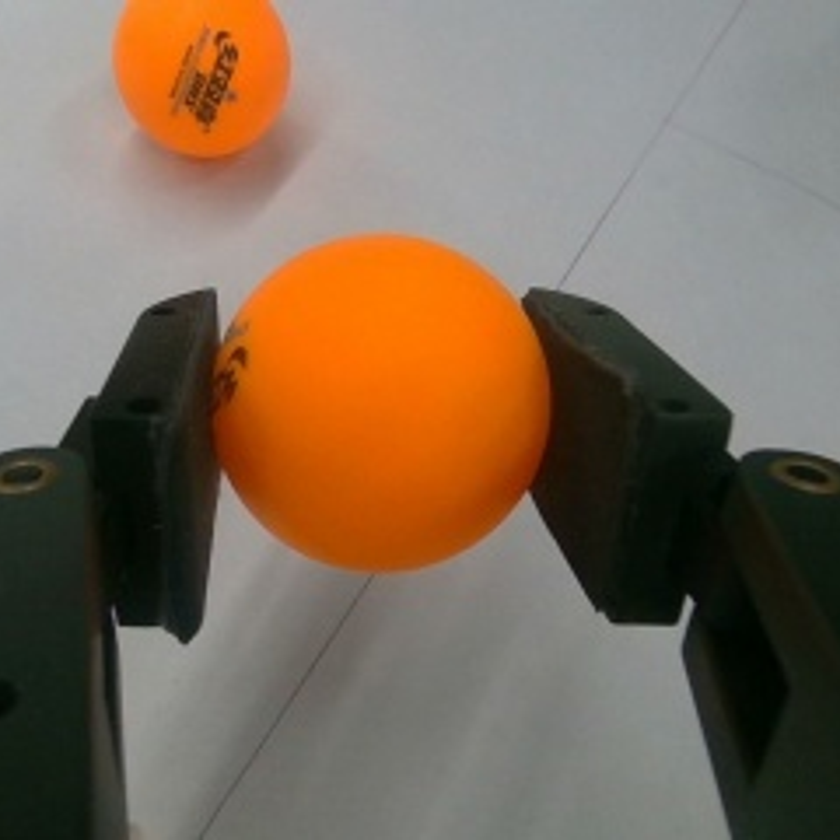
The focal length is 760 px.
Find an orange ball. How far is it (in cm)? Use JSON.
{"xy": [379, 372], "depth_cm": 8.6}
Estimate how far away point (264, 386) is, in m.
0.092
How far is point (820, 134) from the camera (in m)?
0.202
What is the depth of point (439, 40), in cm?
20.9
